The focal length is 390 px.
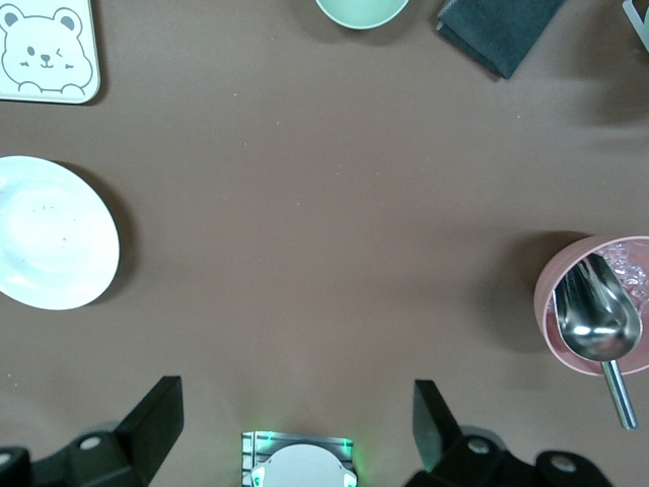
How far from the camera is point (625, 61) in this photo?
19.19 inches

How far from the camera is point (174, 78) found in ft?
1.666

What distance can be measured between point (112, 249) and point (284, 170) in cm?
27.0

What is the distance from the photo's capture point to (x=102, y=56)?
1.646ft

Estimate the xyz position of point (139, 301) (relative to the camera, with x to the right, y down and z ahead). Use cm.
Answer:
(-29.4, 8.9, 61.2)

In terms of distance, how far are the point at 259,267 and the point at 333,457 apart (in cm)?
36.8

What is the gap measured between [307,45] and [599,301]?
503 mm

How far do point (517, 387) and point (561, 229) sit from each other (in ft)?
0.888

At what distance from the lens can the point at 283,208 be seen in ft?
1.835

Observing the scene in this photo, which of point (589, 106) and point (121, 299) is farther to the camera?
point (121, 299)

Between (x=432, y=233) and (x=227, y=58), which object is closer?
(x=227, y=58)

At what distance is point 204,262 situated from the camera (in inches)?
23.16

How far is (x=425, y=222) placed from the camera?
0.560 m

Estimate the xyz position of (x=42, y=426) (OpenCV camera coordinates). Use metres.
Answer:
(-0.510, 0.325, 0.696)

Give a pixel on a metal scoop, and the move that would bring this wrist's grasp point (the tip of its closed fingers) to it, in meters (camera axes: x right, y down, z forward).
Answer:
(599, 321), offset (0.369, 0.040, 0.347)

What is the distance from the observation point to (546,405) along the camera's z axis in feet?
2.141

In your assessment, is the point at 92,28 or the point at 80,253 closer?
the point at 92,28

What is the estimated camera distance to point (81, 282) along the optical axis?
1.918 ft
